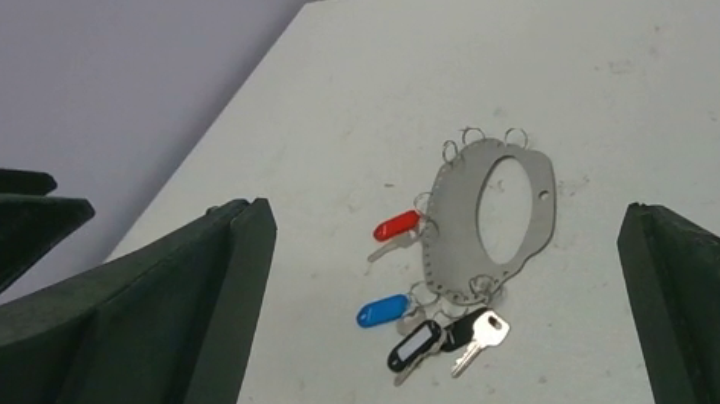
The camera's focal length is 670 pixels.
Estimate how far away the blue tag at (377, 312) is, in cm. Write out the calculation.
Real size ≈ 4.7 cm
Endpoints: (356, 320), (409, 302)
Apparent size = √((409 − 356)² + (320 − 302)²) = 56 px
Depth = focal length × real size ÷ apparent size = 670 × 4.7 ÷ 56 = 56.2 cm
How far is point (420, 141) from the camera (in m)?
0.673
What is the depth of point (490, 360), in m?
0.459
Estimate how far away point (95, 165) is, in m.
0.819
